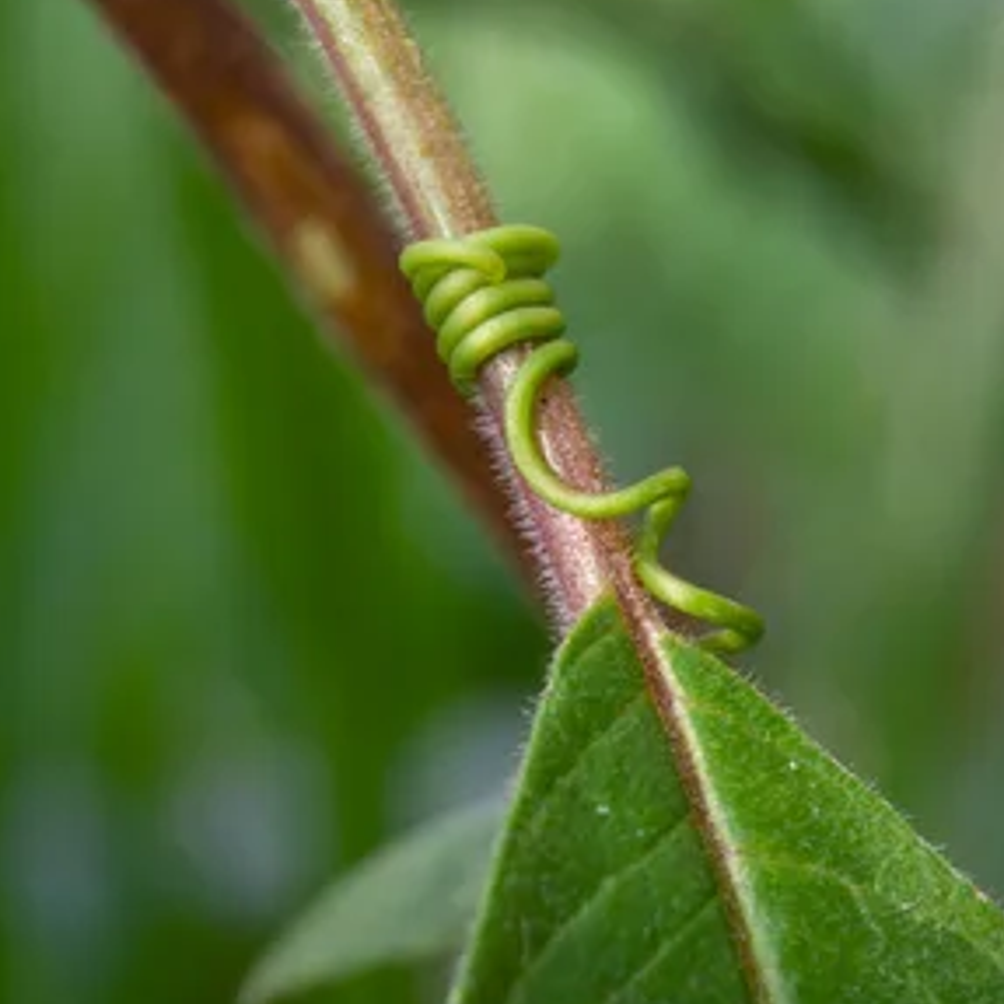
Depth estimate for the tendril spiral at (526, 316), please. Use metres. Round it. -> 0.18 m
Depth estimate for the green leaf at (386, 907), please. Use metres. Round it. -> 0.21 m
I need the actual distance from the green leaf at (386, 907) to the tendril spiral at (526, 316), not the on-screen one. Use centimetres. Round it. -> 4 cm
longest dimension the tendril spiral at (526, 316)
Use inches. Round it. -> 1 in
